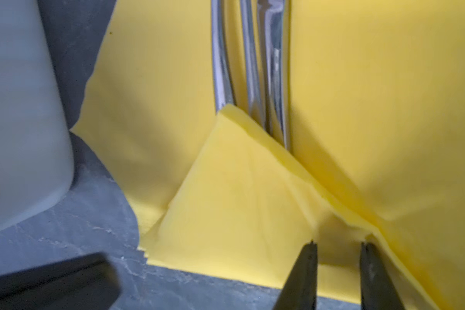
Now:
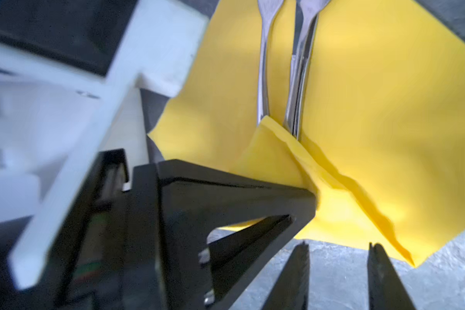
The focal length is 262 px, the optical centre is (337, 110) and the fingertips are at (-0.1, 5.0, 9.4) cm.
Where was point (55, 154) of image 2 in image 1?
out of view
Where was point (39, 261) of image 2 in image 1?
out of view
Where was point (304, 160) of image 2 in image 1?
[295, 180]
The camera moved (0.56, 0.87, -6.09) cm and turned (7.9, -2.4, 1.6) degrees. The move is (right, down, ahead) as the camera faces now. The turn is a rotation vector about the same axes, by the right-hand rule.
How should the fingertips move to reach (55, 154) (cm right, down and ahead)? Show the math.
In image 1: out of view, so can't triangulate
Depth by eye ≈ 8.0 cm
Right of the camera = (x − centre x) × depth ÷ focal length = (55 − 337) × 8.0 ÷ 262 = -8.6 cm
Down from the camera = (y − centre y) × depth ÷ focal length = (154 − 110) × 8.0 ÷ 262 = 1.3 cm
Offset = (right, down, depth) − fingertips = (-8.6, 1.3, 8.0) − (-0.1, 5.0, 9.4) = (-8.5, -3.7, -1.4) cm
Between the fingers? no
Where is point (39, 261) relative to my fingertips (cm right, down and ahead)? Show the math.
In image 1: out of view, so can't triangulate
Depth by eye ≈ 7.4 cm
Right of the camera ≈ -8.5 cm
Down from the camera ≈ 4.1 cm
Offset = (right, down, depth) − fingertips = (-8.5, 4.1, 7.4) − (-0.1, 5.0, 9.4) = (-8.4, -0.9, -2.0) cm
Between the fingers? no
